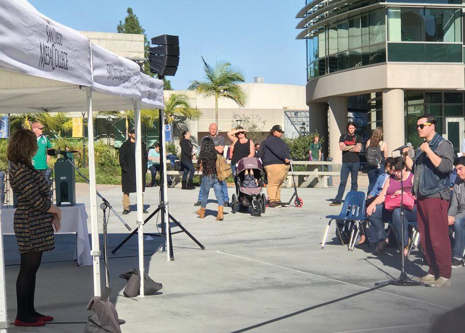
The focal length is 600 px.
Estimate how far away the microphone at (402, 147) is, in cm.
767.4
